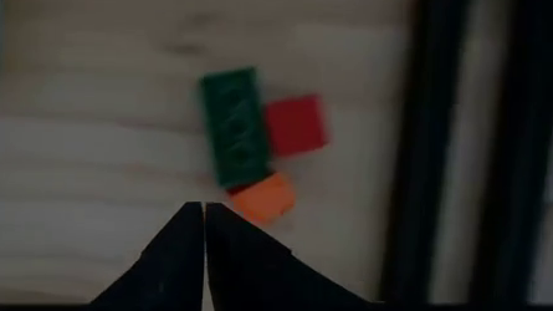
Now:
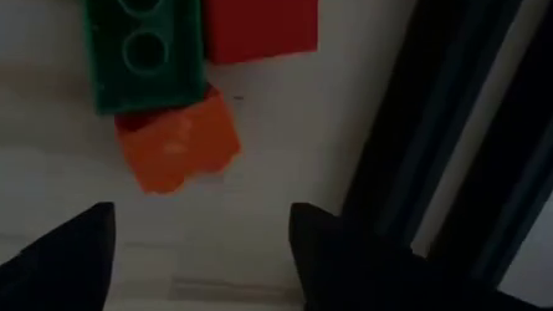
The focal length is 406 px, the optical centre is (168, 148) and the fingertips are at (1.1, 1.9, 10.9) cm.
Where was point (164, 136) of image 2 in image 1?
[252, 196]
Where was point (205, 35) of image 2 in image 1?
[269, 144]
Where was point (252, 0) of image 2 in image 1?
[290, 126]
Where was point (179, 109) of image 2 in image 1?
[259, 182]
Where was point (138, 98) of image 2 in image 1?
[239, 178]
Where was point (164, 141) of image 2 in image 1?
[252, 198]
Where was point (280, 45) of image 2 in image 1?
[307, 145]
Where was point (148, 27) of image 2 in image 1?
[240, 143]
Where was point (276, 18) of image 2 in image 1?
[303, 132]
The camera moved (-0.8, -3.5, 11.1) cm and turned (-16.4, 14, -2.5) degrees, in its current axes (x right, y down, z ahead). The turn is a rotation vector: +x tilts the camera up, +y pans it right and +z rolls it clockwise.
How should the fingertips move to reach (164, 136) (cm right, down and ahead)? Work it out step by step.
In image 1: (252, 196)
Lens distortion: small
Corrected for the turn = (252, 196) rotated by (16.4, -14, 2.5) degrees = (152, 80)
Shift in y = 80 − 136 = -56 px
Pixels from centre = 80 − 148 = -68 px
Depth = (focal length × move down − pixels from centre × move ahead) ÷ shift = (406 × (-3.5) − (-68) × 11.1) ÷ (-56) = (-1421 − (-754.8)) ÷ (-56) = -666.2 ÷ (-56) = 11.9 cm
Right of the camera = (x − centre x) × depth ÷ focal length = (164 − 168) × 11.9 ÷ 406 = -0.1 cm
Down from the camera = (y − centre y) × depth ÷ focal length = (136 − 148) × 11.9 ÷ 406 = -0.4 cm
From the fingertips = (right, down, depth) − fingertips = (-0.1, -0.4, 11.9) − (1.1, 1.9, 10.9) = (-1.2, -2.3, 1.0) cm
Between the fingers? no
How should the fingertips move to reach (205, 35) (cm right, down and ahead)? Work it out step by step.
In image 1: (269, 144)
Lens distortion: small
Corrected for the turn = (269, 144) rotated by (16.4, -14, 2.5) degrees = (172, 28)
Shift in x = 172 − 205 = -33 px
Pixels from centre = 172 − 168 = 4 px
Depth = (focal length × move right − pixels from centre × move ahead) ÷ shift = (406 × (-0.8) − 4 × 11.1) ÷ (-33) = (-324.8 − 44.4) ÷ (-33) = -369.2 ÷ (-33) = 11.2 cm
Right of the camera = (x − centre x) × depth ÷ focal length = (205 − 168) × 11.2 ÷ 406 = 1.0 cm
Down from the camera = (y − centre y) × depth ÷ focal length = (35 − 148) × 11.2 ÷ 406 = -3.1 cm
From the fingertips = (right, down, depth) − fingertips = (1.0, -3.1, 11.2) − (1.1, 1.9, 10.9) = (-0.1, -5.0, 0.3) cm
Between the fingers? no
